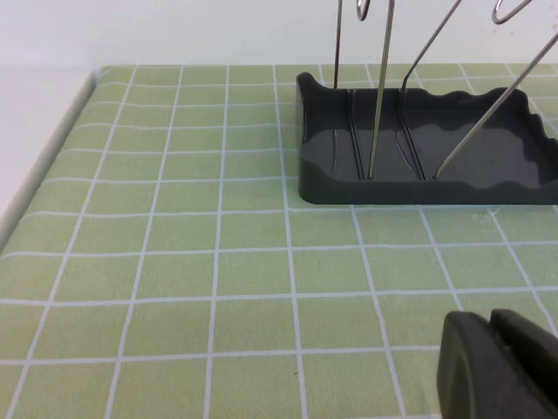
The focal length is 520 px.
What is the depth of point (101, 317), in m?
0.310
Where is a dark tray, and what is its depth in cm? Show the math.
Position in the image: (508, 165)
Edge pixels: (302, 138), (548, 138)
Size in pixels = 548 - 302 = 246 px
Real size ~ 21.1 cm
Distance from the camera = focal length * real size / size in pixels = 520 * 21.1 / 246 = 44.6 cm
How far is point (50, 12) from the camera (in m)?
0.532
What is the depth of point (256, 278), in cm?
33.2
